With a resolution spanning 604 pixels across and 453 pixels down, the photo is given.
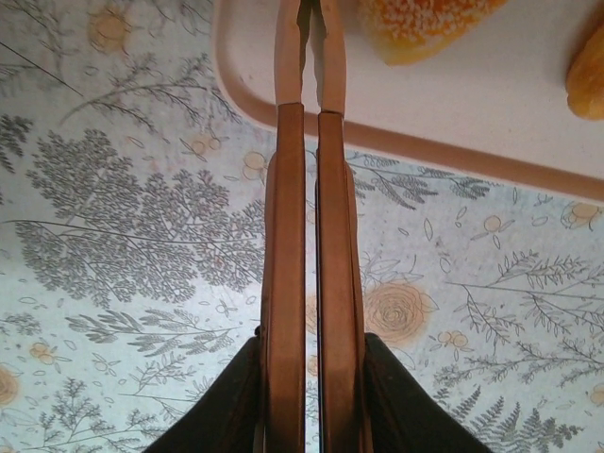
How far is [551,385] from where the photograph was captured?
237 millimetres

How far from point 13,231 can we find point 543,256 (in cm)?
30.5

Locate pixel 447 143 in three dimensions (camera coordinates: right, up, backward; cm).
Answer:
(7.2, 4.3, -18.3)

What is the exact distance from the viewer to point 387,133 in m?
0.182

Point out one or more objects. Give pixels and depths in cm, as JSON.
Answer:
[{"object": "floral table", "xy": [123, 236], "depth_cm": 21.1}, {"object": "pink tray", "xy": [453, 104], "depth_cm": 17.7}]

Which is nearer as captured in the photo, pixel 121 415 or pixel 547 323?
pixel 547 323

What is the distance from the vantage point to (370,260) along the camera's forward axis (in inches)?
8.28

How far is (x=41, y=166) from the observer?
19.9 centimetres

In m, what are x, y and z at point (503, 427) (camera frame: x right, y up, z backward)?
(0.138, -0.136, -0.251)

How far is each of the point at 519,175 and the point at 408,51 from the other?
0.089 m

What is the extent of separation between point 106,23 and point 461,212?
20.2 centimetres

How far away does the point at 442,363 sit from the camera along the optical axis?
23.4cm

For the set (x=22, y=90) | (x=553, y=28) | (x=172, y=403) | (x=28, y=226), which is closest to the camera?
(x=553, y=28)

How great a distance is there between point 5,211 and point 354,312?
22.4cm

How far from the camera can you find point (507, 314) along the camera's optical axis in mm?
219

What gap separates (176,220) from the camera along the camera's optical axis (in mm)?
207

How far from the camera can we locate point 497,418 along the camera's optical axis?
248 mm

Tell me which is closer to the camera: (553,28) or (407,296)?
(553,28)
